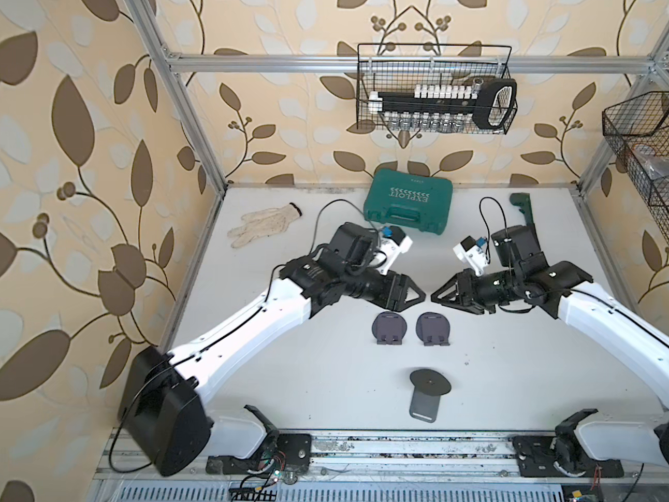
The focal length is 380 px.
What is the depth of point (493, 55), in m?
0.920
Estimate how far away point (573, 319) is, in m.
0.550
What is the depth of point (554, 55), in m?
0.922
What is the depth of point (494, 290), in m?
0.677
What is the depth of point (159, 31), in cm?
89.2
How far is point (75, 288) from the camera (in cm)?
68.9
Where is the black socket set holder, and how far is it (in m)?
(432, 107), 0.855 m
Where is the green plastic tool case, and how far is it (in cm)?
(392, 195), 113.5 cm
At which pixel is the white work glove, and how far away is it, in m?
(268, 221), 1.127 m
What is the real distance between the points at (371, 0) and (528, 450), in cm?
99.2
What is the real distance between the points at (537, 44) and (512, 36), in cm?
6.6
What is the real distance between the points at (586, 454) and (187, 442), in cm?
61.3
